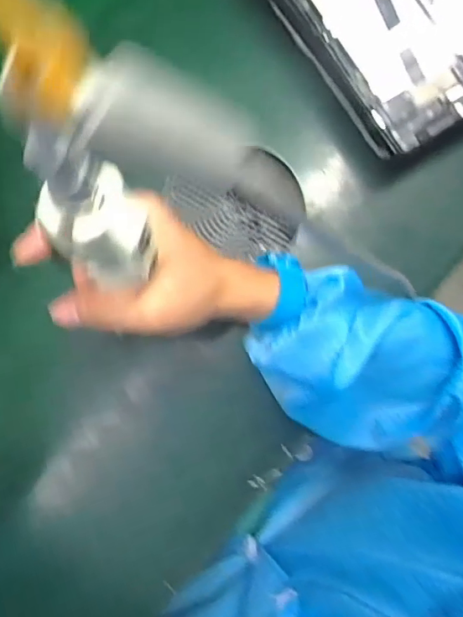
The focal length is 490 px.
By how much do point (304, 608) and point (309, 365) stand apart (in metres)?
0.146

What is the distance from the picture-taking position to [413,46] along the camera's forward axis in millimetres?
358

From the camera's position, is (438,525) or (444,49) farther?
(444,49)

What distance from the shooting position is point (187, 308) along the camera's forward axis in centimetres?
27.1

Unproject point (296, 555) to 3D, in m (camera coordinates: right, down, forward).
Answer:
(0.048, 0.177, 0.376)

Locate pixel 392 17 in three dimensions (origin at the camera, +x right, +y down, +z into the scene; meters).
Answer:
(0.127, -0.230, 0.354)

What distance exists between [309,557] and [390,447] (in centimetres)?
9.6

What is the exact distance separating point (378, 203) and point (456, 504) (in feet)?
0.744

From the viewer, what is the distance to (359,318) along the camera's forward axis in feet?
1.029

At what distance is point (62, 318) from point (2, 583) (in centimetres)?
28.7

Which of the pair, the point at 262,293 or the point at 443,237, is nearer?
the point at 262,293

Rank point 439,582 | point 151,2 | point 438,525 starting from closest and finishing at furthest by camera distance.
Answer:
point 439,582 → point 438,525 → point 151,2

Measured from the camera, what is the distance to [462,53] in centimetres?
34.7

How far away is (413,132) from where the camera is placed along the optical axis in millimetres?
351

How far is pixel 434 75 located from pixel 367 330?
8.11 inches

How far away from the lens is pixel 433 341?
0.332 meters

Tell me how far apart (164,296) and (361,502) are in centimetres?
24.8

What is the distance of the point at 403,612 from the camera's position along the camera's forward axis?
28.2 cm

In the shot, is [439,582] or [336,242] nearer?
[439,582]

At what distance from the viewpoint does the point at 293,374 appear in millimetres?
310

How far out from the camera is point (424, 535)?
32.2 cm

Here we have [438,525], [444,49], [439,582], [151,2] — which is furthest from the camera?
[151,2]

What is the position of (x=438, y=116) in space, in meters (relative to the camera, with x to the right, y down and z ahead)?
(0.155, -0.144, 0.344)
